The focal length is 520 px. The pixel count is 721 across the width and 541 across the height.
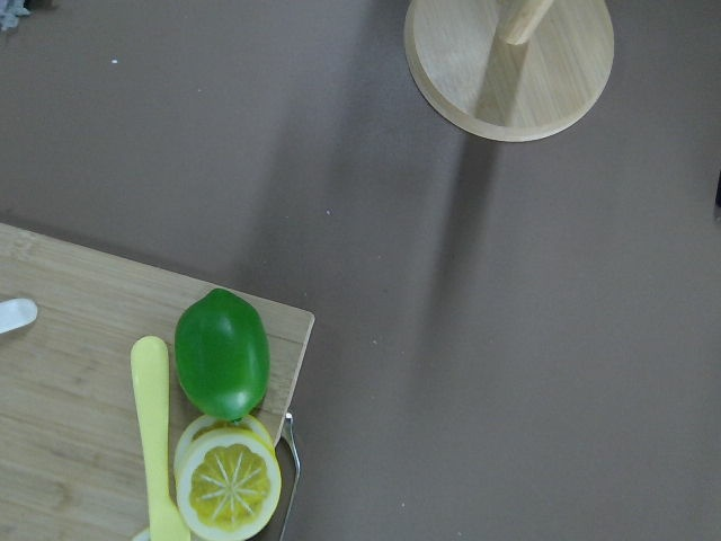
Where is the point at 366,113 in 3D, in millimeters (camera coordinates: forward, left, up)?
(365, -3, 109)

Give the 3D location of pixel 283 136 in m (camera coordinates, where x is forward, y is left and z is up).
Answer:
(0.359, 0.054, 0.091)

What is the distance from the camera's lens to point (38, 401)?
311 mm

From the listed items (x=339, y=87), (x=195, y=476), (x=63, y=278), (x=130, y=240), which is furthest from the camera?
(x=339, y=87)

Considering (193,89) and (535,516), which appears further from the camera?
(193,89)

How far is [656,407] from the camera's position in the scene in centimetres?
34.4

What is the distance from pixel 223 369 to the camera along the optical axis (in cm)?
27.5

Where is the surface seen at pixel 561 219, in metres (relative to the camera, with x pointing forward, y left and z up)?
(0.360, -0.138, 0.034)

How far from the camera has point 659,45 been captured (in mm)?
383

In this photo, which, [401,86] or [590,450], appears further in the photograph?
[401,86]

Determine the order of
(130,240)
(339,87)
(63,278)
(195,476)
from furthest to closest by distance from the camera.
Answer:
(339,87) → (130,240) → (63,278) → (195,476)

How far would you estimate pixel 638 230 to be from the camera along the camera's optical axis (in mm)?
361

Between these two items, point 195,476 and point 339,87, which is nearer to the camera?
point 195,476

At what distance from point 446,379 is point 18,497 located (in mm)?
266

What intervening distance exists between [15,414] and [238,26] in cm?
29.1

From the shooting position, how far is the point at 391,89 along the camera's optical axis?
368mm

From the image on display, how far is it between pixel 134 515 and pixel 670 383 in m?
0.348

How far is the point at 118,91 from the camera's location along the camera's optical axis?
1.175 ft

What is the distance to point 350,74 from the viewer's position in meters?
0.368

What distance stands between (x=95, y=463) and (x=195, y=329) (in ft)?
0.365

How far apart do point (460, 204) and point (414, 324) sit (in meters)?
0.088

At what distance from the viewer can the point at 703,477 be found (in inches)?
13.35

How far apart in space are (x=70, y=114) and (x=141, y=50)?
0.216 ft
